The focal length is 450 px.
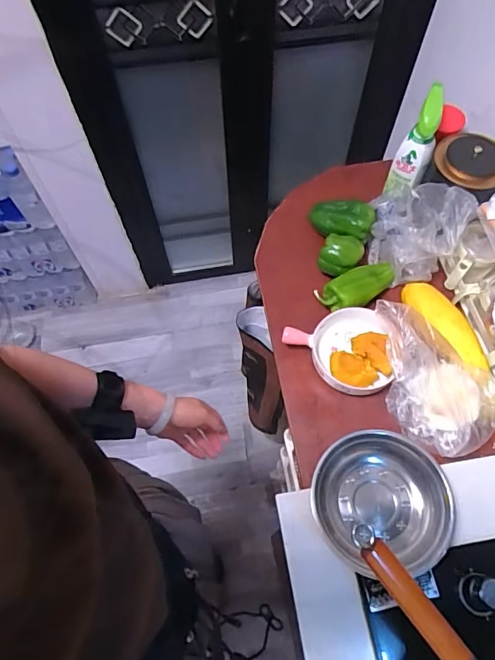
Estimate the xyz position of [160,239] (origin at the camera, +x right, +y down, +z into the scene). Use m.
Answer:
(-0.280, -0.294, 1.455)

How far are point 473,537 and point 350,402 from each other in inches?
10.35

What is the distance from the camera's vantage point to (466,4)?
944 mm

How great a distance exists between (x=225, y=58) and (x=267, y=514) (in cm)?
118.4

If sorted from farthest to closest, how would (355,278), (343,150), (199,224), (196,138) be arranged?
(199,224), (343,150), (196,138), (355,278)

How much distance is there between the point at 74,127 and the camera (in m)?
1.06

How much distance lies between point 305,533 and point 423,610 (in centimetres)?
21.4

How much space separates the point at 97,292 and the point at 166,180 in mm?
542

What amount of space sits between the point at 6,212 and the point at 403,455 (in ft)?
3.63

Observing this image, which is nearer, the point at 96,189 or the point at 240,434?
the point at 96,189

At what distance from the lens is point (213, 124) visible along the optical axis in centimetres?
106.8

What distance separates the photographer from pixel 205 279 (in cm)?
165.0

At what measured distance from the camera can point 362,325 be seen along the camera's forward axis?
0.80 metres

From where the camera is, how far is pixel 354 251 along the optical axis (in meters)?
0.81

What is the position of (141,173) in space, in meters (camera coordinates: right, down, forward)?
(-0.293, -0.434, 1.247)

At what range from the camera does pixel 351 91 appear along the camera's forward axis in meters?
1.08

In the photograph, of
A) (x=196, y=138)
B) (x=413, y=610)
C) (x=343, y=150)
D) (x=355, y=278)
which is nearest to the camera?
(x=413, y=610)

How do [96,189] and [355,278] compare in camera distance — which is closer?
[355,278]

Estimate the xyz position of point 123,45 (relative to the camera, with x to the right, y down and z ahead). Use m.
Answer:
(-0.246, -0.564, 0.892)

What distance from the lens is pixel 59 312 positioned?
1.62m

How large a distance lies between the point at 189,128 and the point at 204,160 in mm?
116

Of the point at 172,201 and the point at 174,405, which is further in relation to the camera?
the point at 172,201

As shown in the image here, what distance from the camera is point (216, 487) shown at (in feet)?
4.59
